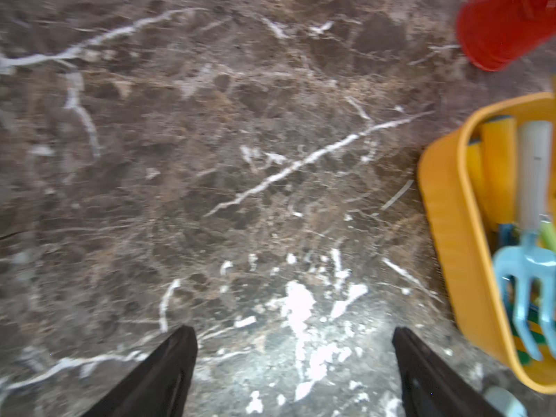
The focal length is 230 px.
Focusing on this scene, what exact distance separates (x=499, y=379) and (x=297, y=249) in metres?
0.285

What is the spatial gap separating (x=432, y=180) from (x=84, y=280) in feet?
1.063

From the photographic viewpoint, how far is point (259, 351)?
8.58 inches

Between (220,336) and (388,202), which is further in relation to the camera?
(388,202)

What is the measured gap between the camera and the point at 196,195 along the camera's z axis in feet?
0.716

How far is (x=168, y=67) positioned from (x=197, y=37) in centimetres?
4.0

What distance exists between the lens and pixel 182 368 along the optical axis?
0.088 metres

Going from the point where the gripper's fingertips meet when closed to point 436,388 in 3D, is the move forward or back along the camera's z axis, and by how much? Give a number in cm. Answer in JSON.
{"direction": "back", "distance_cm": 3.1}

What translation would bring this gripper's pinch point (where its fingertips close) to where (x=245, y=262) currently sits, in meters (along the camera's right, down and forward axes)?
(-0.036, -0.003, 0.126)

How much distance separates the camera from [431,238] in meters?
0.254

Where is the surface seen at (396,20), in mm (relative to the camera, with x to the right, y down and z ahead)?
(138, -205, 262)

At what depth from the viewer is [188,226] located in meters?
0.216

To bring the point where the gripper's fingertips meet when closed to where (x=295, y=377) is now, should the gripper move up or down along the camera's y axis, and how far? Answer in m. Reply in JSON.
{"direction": "down", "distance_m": 0.100}

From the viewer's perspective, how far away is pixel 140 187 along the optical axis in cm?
21.2

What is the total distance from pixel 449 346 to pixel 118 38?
44.0 cm

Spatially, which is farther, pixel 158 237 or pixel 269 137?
pixel 269 137

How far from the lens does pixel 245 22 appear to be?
9.27 inches

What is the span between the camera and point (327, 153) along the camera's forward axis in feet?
0.789

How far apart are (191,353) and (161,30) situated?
0.834 feet

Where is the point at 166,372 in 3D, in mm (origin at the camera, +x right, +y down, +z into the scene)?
(-36, 50, 78)

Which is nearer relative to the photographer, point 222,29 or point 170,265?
point 170,265

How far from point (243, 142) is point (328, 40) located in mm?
143

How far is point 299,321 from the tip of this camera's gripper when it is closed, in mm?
141

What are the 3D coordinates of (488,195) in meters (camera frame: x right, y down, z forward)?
(0.228, -0.013, 0.239)

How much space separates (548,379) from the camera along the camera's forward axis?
0.195 meters
